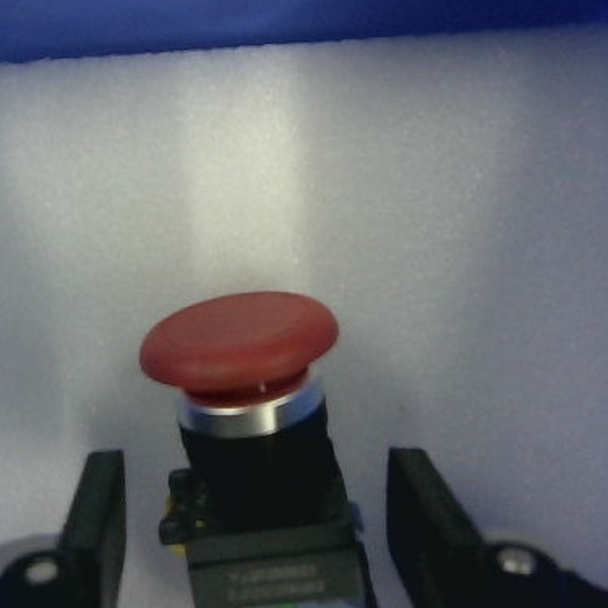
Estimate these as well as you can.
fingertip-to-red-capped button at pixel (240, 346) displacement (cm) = left 0, up 4, back 1
